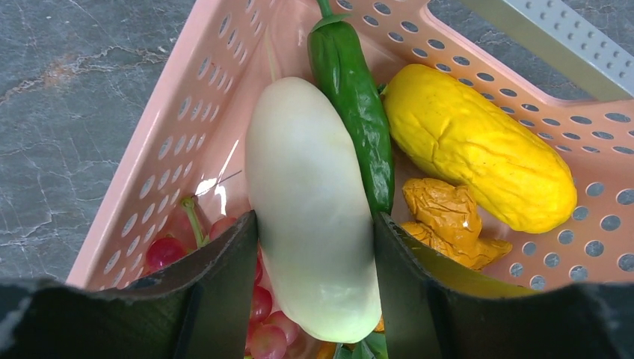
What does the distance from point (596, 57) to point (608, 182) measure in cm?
8.9

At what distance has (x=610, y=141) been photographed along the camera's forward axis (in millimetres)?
151

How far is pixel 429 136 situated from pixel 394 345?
0.092 m

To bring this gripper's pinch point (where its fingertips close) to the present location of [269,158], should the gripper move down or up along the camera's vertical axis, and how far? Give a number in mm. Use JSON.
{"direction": "up", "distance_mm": 27}

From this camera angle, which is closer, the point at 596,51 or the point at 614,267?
the point at 596,51

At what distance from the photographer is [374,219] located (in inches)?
5.75

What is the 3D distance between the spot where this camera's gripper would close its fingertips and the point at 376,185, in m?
0.034

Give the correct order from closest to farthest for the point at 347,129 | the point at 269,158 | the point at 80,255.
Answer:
the point at 80,255
the point at 269,158
the point at 347,129

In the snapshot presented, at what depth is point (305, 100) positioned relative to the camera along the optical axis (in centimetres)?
13.5

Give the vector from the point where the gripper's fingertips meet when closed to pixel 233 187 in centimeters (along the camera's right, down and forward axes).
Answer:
(-4.7, -1.5, 2.9)

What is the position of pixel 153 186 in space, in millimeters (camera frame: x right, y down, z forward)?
(-59, 2, 113)

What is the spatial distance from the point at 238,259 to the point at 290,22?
122 millimetres

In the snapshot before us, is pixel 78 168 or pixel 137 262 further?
pixel 78 168

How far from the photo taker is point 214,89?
127mm

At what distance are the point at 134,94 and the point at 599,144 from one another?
0.770 ft

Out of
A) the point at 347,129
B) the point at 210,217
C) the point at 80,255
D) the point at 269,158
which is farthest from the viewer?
the point at 210,217

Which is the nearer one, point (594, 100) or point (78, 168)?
point (594, 100)

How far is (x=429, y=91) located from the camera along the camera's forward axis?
0.488ft

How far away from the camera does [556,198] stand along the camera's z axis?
16.0cm

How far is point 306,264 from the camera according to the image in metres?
0.130

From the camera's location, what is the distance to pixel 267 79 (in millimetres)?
170

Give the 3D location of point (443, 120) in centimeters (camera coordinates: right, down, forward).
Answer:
(5.6, -2.8, 14.9)

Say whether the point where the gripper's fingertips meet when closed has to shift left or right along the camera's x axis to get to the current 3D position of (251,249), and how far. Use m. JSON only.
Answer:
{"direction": "left", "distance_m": 0.025}

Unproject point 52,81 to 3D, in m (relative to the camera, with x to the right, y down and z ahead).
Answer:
(-0.134, -0.049, 0.159)

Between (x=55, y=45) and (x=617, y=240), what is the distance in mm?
287

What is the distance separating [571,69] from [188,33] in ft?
0.435

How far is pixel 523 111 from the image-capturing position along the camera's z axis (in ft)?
0.529
